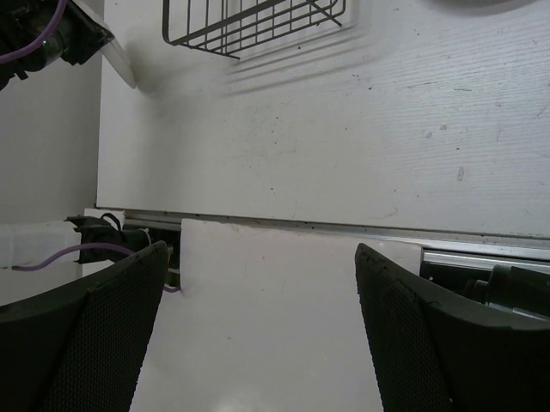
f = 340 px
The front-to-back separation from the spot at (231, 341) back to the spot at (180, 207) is 8.5 centimeters.
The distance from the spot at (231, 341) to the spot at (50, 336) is 49.0 centimeters.
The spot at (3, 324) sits 6.0 centimeters from the camera.
